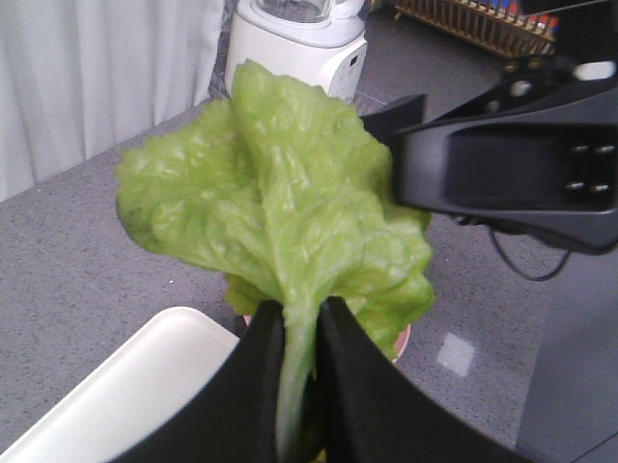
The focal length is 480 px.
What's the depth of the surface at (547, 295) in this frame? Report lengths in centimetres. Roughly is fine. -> 66 centimeters
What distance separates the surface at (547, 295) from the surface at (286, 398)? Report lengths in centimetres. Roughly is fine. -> 66 centimeters
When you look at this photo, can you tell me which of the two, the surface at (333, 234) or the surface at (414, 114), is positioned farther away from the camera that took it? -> the surface at (414, 114)
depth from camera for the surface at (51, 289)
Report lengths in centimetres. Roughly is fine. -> 53 centimeters
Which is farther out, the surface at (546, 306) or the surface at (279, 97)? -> the surface at (546, 306)
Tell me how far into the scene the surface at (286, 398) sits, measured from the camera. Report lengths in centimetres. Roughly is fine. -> 11 centimeters
